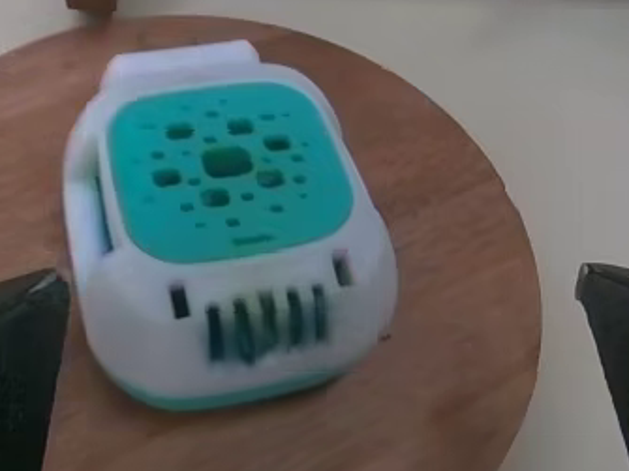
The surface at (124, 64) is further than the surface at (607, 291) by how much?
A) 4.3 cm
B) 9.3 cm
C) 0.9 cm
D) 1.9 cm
A
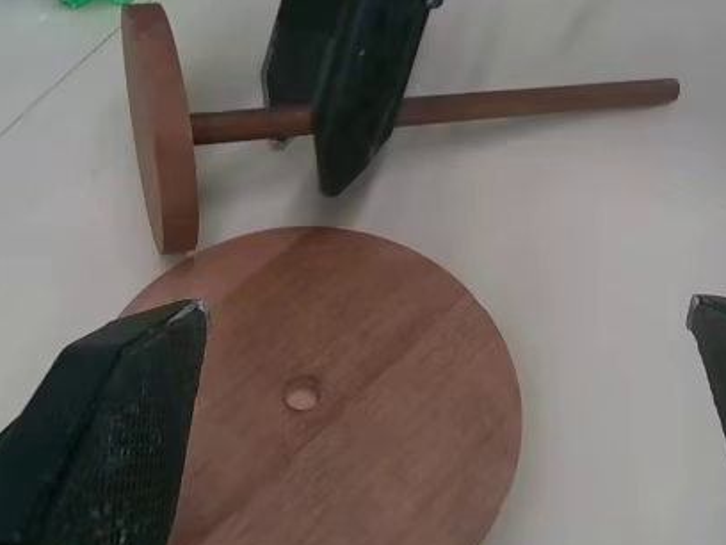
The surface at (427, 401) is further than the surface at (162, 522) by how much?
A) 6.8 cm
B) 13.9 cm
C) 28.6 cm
B
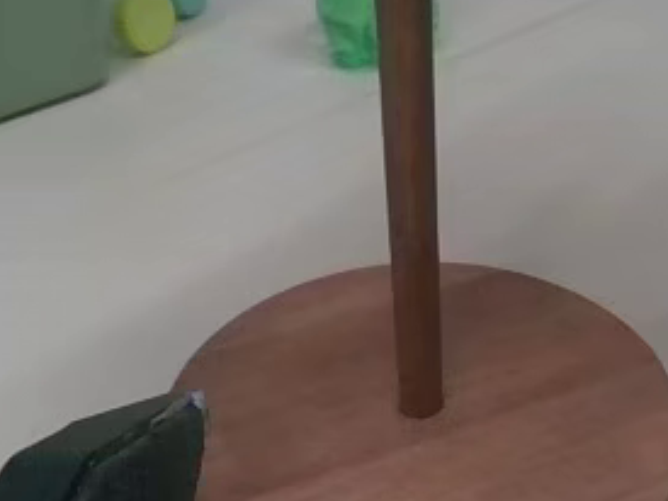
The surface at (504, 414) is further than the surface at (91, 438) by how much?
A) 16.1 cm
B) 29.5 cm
A
